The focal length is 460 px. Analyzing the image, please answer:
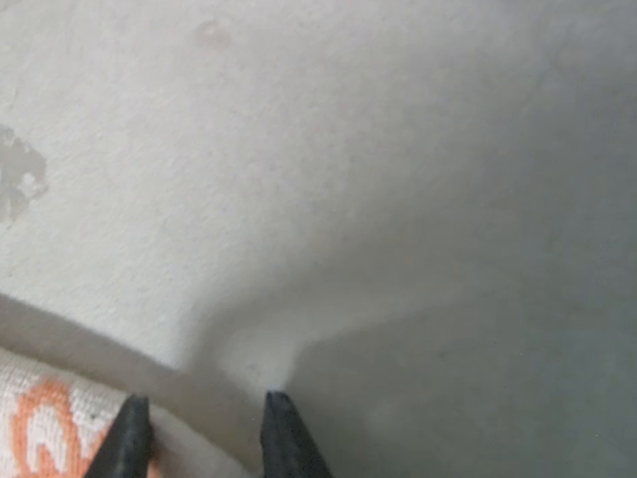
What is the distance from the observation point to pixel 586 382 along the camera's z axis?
0.102 meters

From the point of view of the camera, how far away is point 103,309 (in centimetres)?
11.0

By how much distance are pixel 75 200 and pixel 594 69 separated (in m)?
0.117

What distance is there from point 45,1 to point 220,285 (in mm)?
90

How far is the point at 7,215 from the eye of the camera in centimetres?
11.2

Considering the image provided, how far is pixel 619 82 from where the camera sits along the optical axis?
0.327ft

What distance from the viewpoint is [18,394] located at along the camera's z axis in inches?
4.05

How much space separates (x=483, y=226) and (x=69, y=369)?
0.101m

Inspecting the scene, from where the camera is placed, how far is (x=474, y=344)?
0.104 metres

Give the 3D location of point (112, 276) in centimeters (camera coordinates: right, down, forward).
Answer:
(-5.2, 0.9, 11.0)

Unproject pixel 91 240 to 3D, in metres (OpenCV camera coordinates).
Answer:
(-0.058, 0.001, 0.110)

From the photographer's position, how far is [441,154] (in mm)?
103

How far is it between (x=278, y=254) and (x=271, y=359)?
0.021 meters

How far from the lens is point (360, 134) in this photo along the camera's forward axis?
10.4cm

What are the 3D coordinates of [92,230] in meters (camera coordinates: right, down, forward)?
(-0.058, -0.002, 0.110)

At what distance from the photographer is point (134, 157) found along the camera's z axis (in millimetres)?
109

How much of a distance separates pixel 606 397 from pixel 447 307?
0.028 metres

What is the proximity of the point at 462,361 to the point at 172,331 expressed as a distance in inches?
2.43
